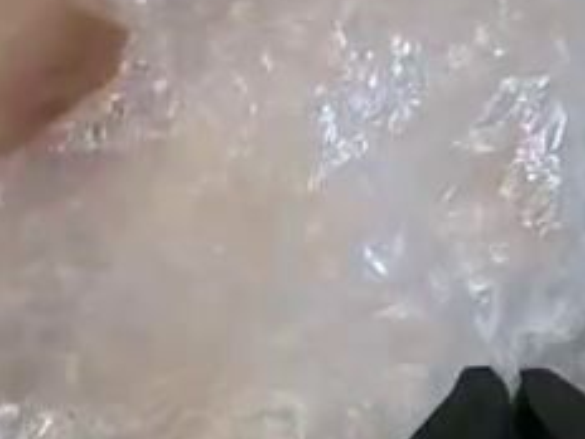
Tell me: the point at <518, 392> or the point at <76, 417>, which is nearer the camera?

point at <518, 392>

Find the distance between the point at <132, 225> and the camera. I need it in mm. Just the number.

233

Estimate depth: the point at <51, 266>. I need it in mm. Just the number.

226

